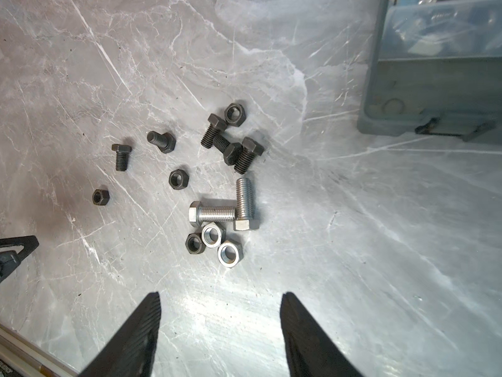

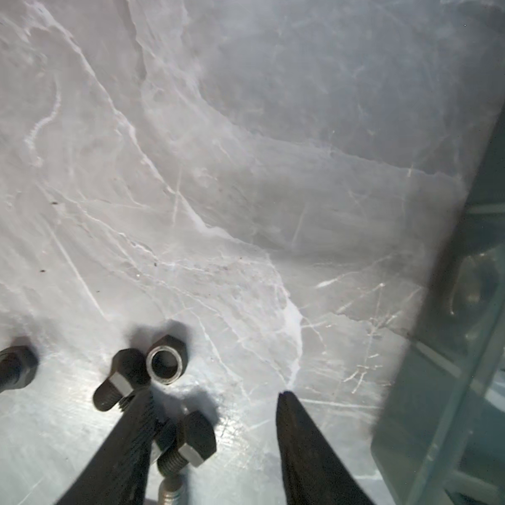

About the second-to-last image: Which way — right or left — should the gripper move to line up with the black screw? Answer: left
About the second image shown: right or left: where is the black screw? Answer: left
